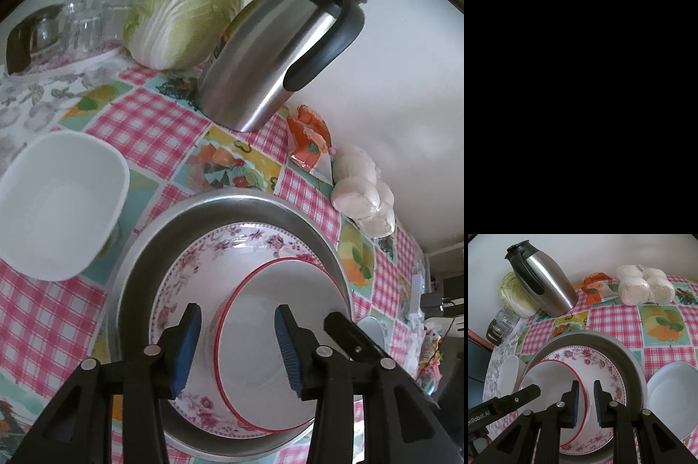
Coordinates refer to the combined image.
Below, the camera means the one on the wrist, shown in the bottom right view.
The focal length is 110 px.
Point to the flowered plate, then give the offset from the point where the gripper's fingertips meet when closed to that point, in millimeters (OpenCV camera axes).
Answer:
[602, 368], offset (27, -14, 35)

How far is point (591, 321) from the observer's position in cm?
26.4

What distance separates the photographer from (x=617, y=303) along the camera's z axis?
259 mm

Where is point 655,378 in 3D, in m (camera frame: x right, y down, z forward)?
(0.097, 0.038, 0.117)

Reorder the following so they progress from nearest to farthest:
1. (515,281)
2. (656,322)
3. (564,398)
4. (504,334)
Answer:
(564,398), (656,322), (515,281), (504,334)

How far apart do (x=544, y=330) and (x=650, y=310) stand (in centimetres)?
30.5

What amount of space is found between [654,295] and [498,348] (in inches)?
27.74

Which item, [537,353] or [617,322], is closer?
[537,353]

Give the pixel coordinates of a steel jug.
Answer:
[546,285]

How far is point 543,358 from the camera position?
19.9 centimetres

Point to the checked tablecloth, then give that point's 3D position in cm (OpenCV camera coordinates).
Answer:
[613, 319], at (7.0, -7.0, 24.0)

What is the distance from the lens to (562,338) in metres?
0.20

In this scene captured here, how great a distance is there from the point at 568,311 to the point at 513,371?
0.24m

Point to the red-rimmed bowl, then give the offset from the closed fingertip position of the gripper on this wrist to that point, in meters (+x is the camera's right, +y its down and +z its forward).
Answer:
(553, 389), offset (-0.050, 0.020, 0.032)

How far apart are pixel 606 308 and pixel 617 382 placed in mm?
200

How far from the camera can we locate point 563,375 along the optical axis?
0.484 ft

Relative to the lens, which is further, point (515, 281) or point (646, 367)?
point (515, 281)

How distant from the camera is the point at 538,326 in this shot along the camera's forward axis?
0.36 meters

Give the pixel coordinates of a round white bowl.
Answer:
[676, 397]

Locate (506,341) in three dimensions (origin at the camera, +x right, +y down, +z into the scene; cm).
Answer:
(-36.6, -3.9, 42.9)

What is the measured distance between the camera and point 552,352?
19.5cm

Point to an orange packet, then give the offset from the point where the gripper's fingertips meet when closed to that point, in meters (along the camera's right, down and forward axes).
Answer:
(595, 287), offset (0.031, -0.211, 0.131)

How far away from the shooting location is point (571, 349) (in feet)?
0.61
